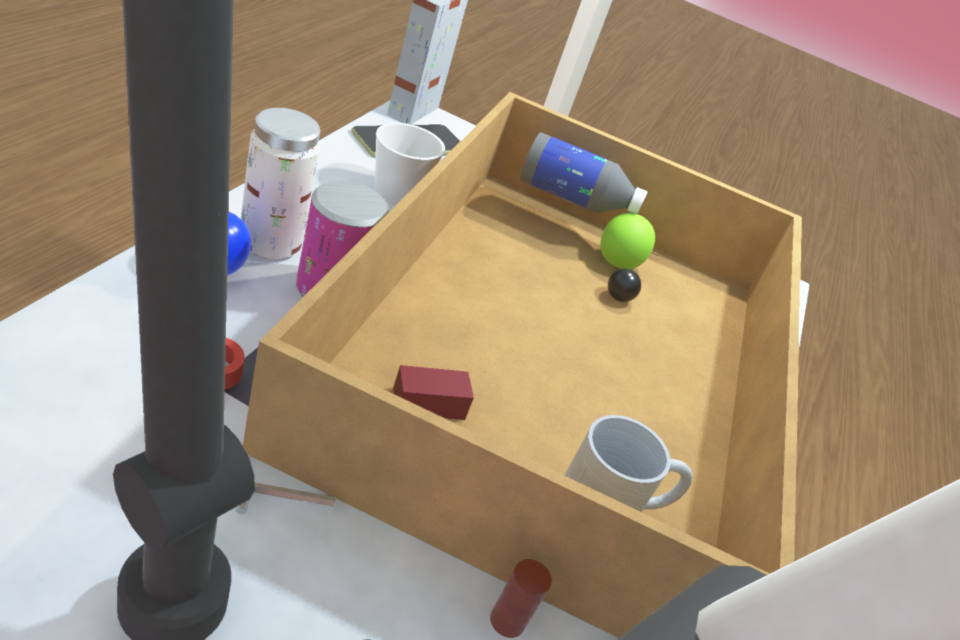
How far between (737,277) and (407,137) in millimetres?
466

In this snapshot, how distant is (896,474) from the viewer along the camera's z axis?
1900 millimetres

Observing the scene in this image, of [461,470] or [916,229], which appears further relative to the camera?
[916,229]

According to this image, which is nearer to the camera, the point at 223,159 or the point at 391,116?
the point at 223,159

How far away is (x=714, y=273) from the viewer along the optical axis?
1.07 metres

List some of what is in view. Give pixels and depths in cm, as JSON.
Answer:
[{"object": "cylinder", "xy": [520, 598], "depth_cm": 55.7}, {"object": "cup", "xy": [401, 167], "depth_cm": 94.5}]

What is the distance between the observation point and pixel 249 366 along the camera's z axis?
71.5 centimetres

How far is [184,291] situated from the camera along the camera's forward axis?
364 mm

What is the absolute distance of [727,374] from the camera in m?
0.91

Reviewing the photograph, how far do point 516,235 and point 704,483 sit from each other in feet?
1.29

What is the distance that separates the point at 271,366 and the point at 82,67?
2.07 m

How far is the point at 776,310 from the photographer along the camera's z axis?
87.4cm

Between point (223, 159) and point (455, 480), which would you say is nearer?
point (223, 159)

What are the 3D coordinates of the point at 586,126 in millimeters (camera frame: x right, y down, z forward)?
(136, -247, 1031)

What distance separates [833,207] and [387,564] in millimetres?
2874

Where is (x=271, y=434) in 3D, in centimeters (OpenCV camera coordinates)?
(-16.0, 8.8, 61.9)

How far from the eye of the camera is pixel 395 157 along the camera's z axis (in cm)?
93.8

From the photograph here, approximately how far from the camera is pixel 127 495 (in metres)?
0.44
